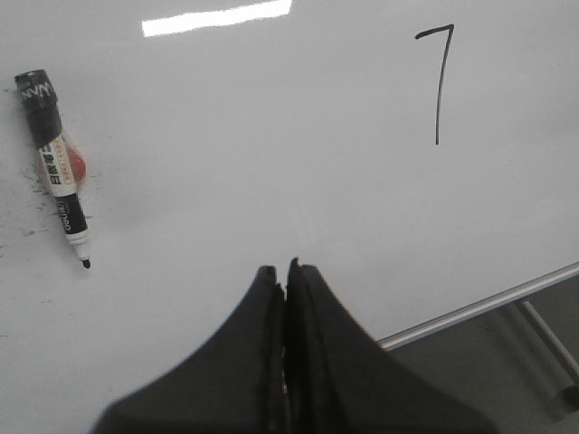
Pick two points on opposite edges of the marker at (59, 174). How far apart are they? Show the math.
Actual size ≈ 13.8 cm
Edges: (31, 72), (86, 268)
Size in the image = √((86 - 31)² + (268 - 72)²) = 204 px
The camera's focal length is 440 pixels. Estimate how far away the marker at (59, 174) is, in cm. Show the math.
Distance = focal length · actual size / size in the image = 440 · 13.8 / 204 = 29.8 cm
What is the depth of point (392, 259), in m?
0.44
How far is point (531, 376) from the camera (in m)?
1.17
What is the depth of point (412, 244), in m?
0.45
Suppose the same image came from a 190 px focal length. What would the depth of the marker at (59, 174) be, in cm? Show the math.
Distance = focal length · actual size / size in the image = 190 · 13.8 / 204 = 12.9 cm
